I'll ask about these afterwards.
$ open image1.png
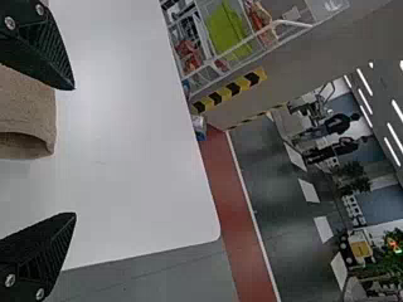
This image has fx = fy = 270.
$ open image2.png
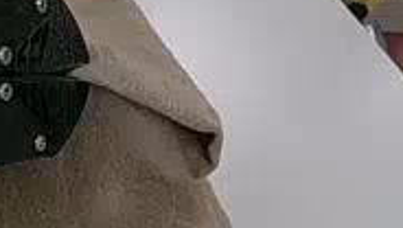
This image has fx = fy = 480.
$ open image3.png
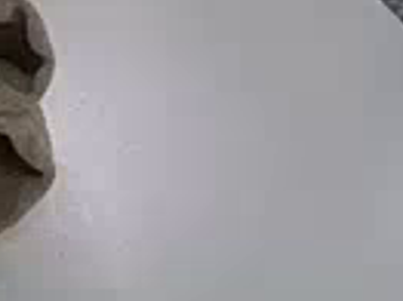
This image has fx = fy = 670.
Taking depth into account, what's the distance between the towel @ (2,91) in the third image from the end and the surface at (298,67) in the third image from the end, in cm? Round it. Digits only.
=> 256
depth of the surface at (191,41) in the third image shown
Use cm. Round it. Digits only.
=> 38
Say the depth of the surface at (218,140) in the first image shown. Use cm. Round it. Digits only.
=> 330
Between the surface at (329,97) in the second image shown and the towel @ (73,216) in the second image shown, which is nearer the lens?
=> towel @ (73,216) in the second image shown
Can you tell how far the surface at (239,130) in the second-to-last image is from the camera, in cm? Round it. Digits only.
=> 41
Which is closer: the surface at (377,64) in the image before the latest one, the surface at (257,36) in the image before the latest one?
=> surface at (257,36) in the image before the latest one
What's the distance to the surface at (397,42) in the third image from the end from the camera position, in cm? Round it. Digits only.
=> 252
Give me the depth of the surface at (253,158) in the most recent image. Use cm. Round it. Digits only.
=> 33
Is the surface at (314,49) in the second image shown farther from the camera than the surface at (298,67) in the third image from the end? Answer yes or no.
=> no
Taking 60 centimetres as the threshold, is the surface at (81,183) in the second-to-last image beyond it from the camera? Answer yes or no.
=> no
